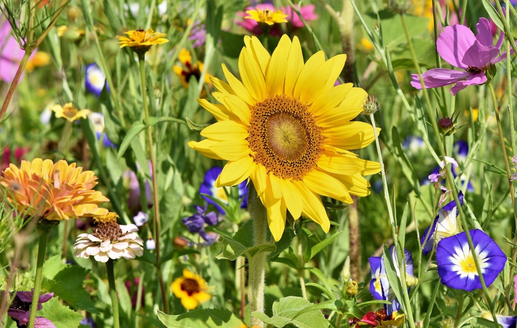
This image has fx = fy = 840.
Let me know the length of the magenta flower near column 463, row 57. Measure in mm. 62 millimetres
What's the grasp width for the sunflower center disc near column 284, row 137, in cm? 5.4 centimetres
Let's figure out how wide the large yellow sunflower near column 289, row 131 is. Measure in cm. 13.0 centimetres
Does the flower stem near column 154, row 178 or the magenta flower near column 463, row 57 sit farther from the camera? the flower stem
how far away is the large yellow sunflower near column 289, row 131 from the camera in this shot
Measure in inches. 21.0 inches
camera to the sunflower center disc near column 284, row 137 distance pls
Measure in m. 0.532 metres
